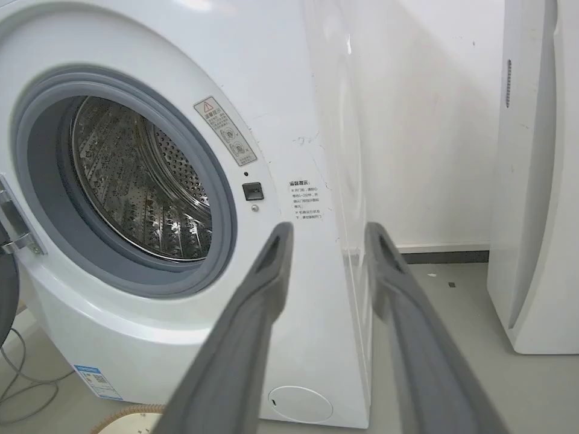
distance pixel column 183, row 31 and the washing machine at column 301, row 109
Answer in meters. 0.132
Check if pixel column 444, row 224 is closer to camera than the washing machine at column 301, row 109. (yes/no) no
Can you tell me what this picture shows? A white front-loading washing machine stands with its door open on a grey floor, with two grey gripper fingers in front of it and part of another white object at the right.
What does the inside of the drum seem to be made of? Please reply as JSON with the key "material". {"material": "metal"}
